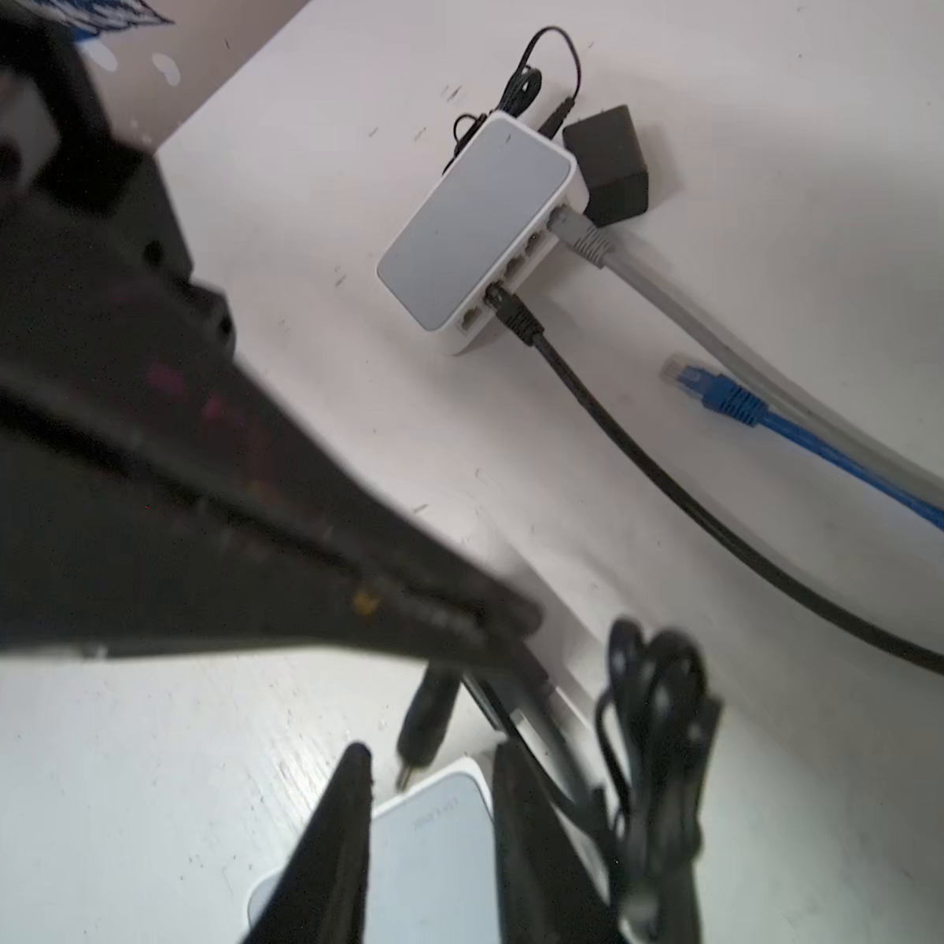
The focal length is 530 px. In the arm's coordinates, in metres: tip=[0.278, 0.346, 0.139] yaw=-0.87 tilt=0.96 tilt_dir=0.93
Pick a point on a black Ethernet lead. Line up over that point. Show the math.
Black Ethernet lead: pixel (518, 315)
Where the gripper would land: (529, 754)
Offset right in the picture ≈ 0.015 m, after correcting for the viewing angle (in raw pixels, the point is left of the landing spot)
Offset up in the picture ≈ 0.173 m
Picture right, in the arm's axes = (cos(yaw), sin(yaw)) = (cos(-0.87), sin(-0.87)) = (0.645, -0.764)
Picture up, in the arm's axes = (-sin(yaw), cos(yaw)) = (0.764, 0.645)
Move = offset right × picture right + offset up × picture up = 0.015 × (0.645, -0.764) + 0.173 × (0.764, 0.645) = (0.142, 0.100) m
Goal = tip + move = (0.278, 0.346) + (0.142, 0.100) = (0.420, 0.446) m
Distance to move = √(0.142² + 0.100²) = 0.174 m
Lined up before moving (within 0.02 m)? 0.174 ≥ 0.02, so no
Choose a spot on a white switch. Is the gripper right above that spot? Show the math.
White switch: pixel (440, 824)
Where the gripper would land: (529, 754)
Offset right in the picture ≈ -0.030 m
Offset up in the picture ≈ -0.020 m
Picture right, in the arm's axes = (cos(yaw), sin(yaw)) = (cos(-0.87), sin(-0.87)) = (0.645, -0.764)
Picture up, in the arm's axes = (-sin(yaw), cos(yaw)) = (0.764, 0.645)
Move = offset right × picture right + offset up × picture up = -0.030 × (0.645, -0.764) + (-0.020) × (0.764, 0.645) = (-0.035, 0.010) m
Goal = tip + move = (0.278, 0.346) + (-0.035, 0.010) = (0.243, 0.356) m
Distance to move = √((-0.035)² + 0.010²) = 0.036 m
Lined up (within 0.02 m)? 0.036 ≥ 0.02, so no
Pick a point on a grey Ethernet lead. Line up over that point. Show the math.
Grey Ethernet lead: pixel (587, 245)
Where the gripper would land: (529, 754)
Offset right in the picture ≈ 0.050 m
Offset up in the picture ≈ 0.194 m
Picture right, in the arm's axes = (cos(yaw), sin(yaw)) = (cos(-0.87), sin(-0.87)) = (0.645, -0.764)
Picture up, in the arm's axes = (-sin(yaw), cos(yaw)) = (0.764, 0.645)
Move = offset right × picture right + offset up × picture up = 0.050 × (0.645, -0.764) + 0.194 × (0.764, 0.645) = (0.180, 0.087) m
Goal = tip + move = (0.278, 0.346) + (0.180, 0.087) = (0.458, 0.433) m
Distance to move = √(0.180² + 0.087²) = 0.200 m
Lined up before moving (within 0.02 m)? 0.200 ≥ 0.02, so no
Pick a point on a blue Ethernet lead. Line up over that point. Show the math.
Blue Ethernet lead: pixel (735, 400)
Where the gripper would land: (529, 754)
Offset right in the picture ≈ 0.098 m
Offset up in the picture ≈ 0.122 m
Picture right, in the arm's axes = (cos(yaw), sin(yaw)) = (cos(-0.87), sin(-0.87)) = (0.645, -0.764)
Picture up, in the arm's axes = (-sin(yaw), cos(yaw)) = (0.764, 0.645)
Move = offset right × picture right + offset up × picture up = 0.098 × (0.645, -0.764) + 0.122 × (0.764, 0.645) = (0.156, 0.004) m
Goal = tip + move = (0.278, 0.346) + (0.156, 0.004) = (0.434, 0.350) m
Distance to move = √(0.156² + 0.004²) = 0.156 m
Lined up before moving (within 0.02 m)? 0.156 ≥ 0.02, so no
